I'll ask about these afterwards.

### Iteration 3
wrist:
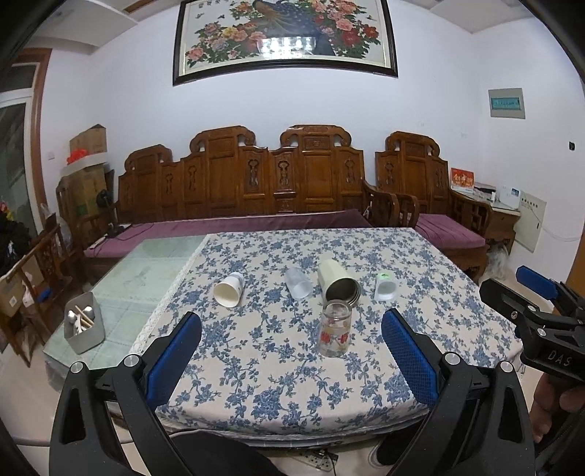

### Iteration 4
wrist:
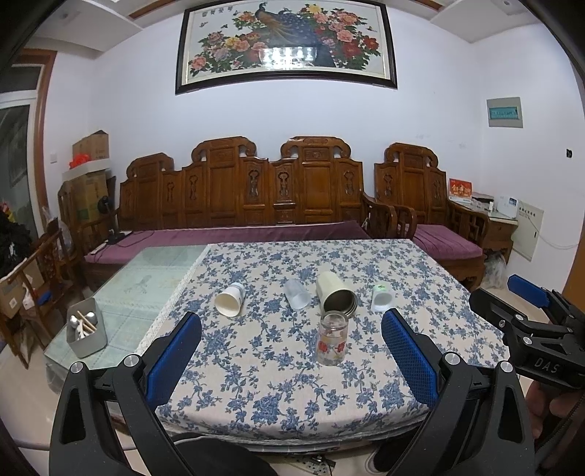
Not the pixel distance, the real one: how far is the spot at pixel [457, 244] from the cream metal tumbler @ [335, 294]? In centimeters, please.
About 114.4 centimeters.

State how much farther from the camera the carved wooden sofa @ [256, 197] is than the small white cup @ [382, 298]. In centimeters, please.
About 106.3 centimeters.

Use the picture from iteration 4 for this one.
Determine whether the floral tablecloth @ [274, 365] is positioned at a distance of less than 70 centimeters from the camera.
Yep.

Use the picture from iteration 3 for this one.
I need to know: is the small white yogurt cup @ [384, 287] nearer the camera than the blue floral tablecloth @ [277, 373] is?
Nope.

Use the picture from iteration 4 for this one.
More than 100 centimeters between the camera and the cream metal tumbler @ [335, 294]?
Nope.

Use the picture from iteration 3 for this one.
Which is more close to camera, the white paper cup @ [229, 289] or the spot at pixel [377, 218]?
The white paper cup @ [229, 289].

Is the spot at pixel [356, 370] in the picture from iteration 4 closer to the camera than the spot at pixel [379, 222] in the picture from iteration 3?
Yep.

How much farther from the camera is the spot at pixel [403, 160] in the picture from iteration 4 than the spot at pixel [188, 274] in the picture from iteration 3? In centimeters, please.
85.7 centimeters.

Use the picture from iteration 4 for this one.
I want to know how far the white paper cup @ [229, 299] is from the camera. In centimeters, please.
About 54.5 centimeters.

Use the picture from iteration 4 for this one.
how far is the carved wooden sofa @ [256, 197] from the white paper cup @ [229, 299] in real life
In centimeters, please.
About 119.1 centimeters.

